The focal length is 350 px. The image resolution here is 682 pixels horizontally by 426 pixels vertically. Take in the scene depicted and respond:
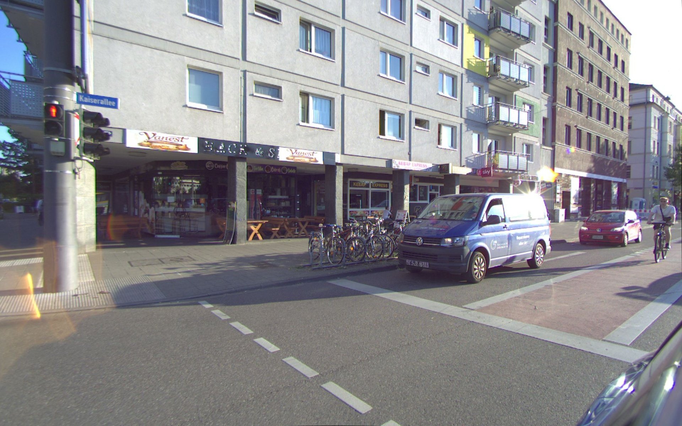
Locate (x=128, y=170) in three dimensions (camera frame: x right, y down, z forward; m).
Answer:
(-11.11, -1.95, 18.79)

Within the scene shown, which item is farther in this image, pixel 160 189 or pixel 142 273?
pixel 160 189

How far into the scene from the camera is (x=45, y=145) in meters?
6.12

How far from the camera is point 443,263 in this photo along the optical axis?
7.29 metres

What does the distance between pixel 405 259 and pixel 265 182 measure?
47.0ft

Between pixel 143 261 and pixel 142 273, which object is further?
pixel 143 261

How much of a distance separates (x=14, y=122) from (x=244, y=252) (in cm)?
668

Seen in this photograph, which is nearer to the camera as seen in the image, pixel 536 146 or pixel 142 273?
pixel 142 273

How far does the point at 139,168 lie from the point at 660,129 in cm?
6465

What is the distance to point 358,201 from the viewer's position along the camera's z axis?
75.1 ft

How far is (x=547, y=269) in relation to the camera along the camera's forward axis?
342 inches

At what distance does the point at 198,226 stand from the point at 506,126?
19.5 metres

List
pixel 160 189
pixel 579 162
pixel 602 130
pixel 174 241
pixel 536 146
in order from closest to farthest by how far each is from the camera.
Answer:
pixel 174 241
pixel 160 189
pixel 536 146
pixel 579 162
pixel 602 130

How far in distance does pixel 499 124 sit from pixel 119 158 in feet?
68.5

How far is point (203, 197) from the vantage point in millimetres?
17393

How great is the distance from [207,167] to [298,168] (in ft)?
16.1

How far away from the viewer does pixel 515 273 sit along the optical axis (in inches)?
328

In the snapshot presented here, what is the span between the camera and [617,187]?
3792cm

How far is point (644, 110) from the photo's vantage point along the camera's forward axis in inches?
1934

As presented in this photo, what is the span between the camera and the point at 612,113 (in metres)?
36.5

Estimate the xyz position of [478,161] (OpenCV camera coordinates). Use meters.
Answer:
(8.69, -2.78, 21.50)

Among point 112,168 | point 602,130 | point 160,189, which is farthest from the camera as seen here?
point 602,130

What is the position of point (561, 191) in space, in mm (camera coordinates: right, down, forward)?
(18389, -1373, 28878)
